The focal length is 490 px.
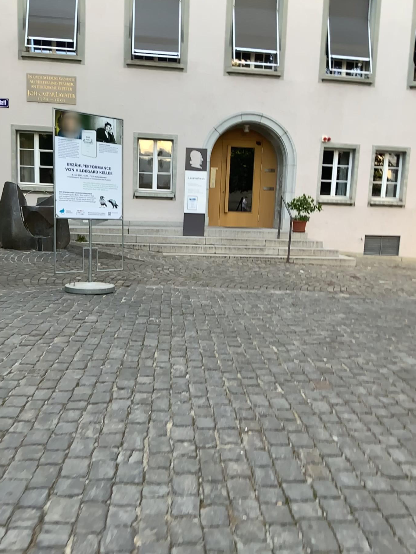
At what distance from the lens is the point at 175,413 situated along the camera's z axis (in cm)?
280

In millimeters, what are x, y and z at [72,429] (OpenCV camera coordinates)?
(-701, 790, 2511)

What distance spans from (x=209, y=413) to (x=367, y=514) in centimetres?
105

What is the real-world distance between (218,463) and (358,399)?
1.37 metres

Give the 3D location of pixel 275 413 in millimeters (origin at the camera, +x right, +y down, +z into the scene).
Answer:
(409, 826, 2935)

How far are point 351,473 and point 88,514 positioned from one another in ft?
4.10

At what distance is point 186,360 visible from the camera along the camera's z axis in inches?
147

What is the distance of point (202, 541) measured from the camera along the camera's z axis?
5.85 feet

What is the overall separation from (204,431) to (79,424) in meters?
0.67

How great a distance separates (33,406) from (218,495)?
1.25 meters

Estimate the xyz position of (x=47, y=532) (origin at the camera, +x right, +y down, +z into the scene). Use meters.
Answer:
(-0.58, 0.93, 1.76)

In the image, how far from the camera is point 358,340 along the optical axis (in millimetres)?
4856

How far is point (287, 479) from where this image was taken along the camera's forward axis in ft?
7.32

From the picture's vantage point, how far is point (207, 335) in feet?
14.6

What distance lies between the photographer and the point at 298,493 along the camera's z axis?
2133 millimetres

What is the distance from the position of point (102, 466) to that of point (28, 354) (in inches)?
65.1

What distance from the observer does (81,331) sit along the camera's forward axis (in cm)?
423

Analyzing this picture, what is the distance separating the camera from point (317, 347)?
446cm
